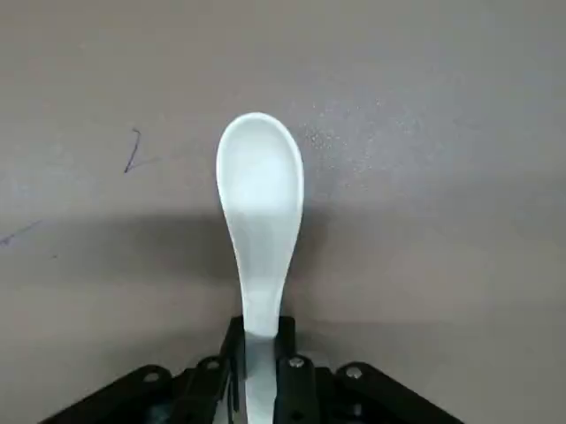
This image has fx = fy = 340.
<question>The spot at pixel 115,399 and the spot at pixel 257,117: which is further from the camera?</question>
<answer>the spot at pixel 257,117</answer>
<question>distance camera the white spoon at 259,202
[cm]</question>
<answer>13.9 cm</answer>
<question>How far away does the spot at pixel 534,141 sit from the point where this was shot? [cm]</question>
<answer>14.4 cm</answer>
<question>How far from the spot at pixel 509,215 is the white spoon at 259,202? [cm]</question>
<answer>10.8 cm</answer>
